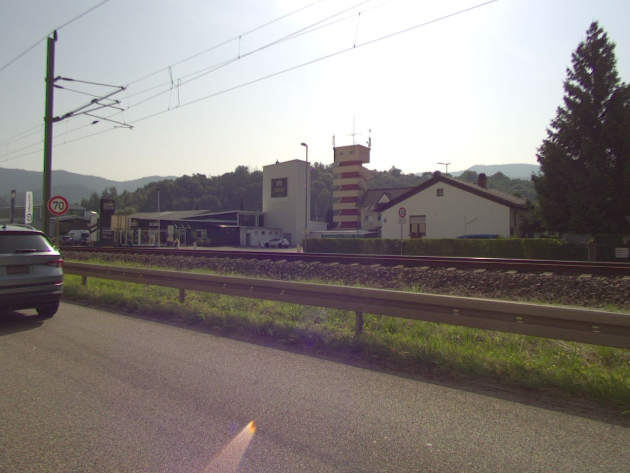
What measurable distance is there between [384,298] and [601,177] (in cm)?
2209

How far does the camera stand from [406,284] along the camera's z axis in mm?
9853

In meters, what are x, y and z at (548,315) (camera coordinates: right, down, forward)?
(3.46, 1.14, 7.15)

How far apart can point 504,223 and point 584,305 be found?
24163 mm

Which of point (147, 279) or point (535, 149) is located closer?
point (147, 279)

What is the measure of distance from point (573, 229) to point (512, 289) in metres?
19.7

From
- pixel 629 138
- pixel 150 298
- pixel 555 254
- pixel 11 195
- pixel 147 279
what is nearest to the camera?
pixel 147 279

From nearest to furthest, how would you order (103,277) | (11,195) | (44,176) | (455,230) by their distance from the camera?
(103,277)
(44,176)
(455,230)
(11,195)

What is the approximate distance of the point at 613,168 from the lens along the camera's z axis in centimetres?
2670

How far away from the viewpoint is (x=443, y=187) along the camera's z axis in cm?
3284

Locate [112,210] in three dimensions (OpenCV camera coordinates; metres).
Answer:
(-23.41, -2.94, 52.11)

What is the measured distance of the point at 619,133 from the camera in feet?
83.5

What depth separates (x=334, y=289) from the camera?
975 cm

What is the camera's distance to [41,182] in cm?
1891

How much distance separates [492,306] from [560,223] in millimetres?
22242

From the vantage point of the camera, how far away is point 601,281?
27.9 ft

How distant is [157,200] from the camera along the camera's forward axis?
44.2 metres

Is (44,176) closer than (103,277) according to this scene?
No

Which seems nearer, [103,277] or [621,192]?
[103,277]

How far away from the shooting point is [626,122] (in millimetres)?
26095

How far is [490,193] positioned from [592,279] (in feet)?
102

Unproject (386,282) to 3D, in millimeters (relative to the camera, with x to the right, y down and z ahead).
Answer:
(1524, 963, 10229)

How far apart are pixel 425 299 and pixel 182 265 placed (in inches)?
358
